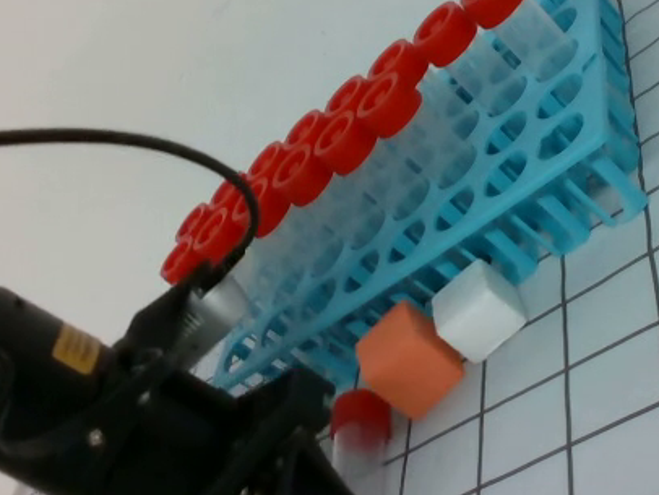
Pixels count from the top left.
1. Tell me how wide the orange block @ (408, 364) is. In centimeters, please. Just the number.
4.5
2. What's the grasp width for the white block @ (479, 310), in centimeters? Just the number.
3.7
3. From where this photo was taken, how far away is the orange block @ (408, 364), in centimeters? Just the number.
42.8
4. Tell me the distance from the viewpoint to the white block @ (479, 310). In centimeters, please. Just the number.
41.9
